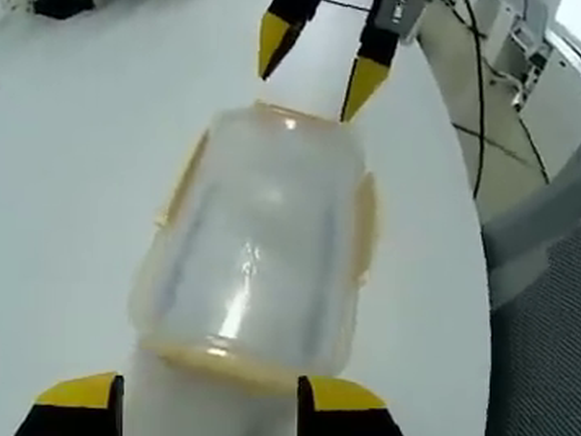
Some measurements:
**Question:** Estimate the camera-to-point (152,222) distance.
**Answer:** approximately 24.4 centimetres

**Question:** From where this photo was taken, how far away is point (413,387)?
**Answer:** approximately 21.8 centimetres

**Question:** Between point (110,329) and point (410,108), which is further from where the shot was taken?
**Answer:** point (410,108)

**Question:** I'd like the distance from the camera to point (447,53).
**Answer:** approximately 284.2 centimetres

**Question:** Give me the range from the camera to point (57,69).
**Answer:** approximately 33.4 centimetres

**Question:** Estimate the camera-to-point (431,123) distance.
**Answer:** approximately 41.8 centimetres

